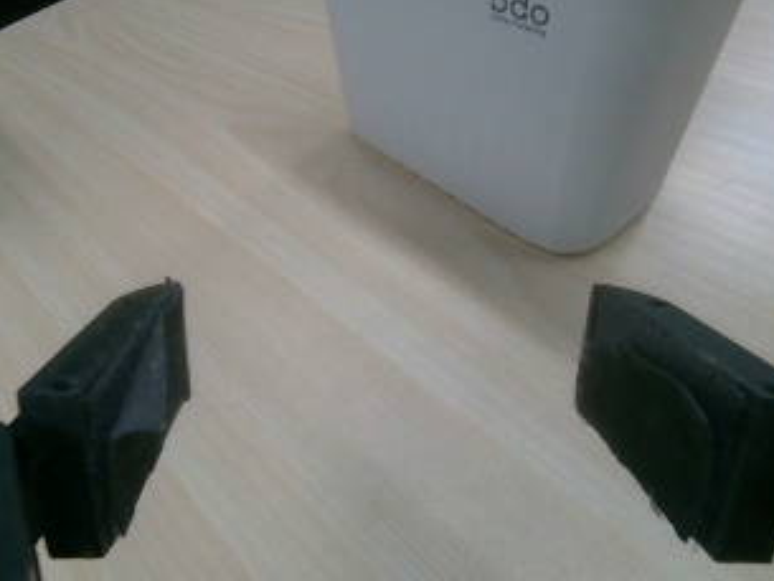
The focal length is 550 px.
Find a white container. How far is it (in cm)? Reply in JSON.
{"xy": [524, 77], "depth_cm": 16.7}
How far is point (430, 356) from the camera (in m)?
0.199
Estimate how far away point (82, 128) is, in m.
0.330
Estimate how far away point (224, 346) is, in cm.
21.5
